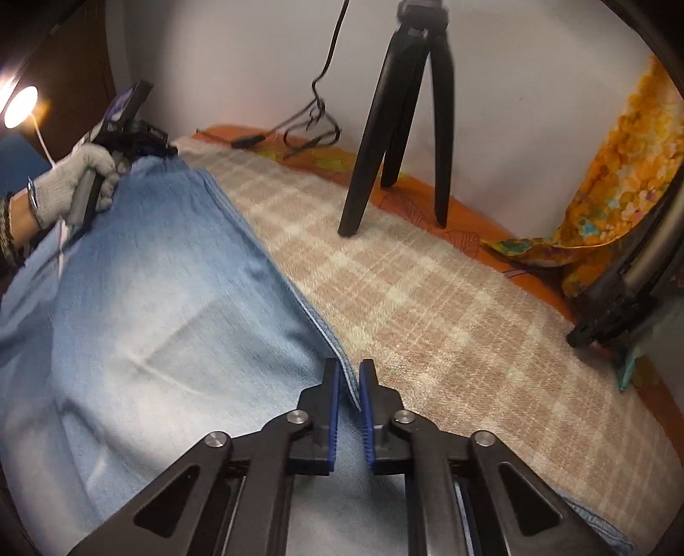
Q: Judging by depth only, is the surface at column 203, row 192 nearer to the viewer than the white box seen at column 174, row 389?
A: not in view
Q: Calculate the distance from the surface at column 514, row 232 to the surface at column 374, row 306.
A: 0.168 m
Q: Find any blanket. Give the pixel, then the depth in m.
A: column 449, row 308, 0.175 m
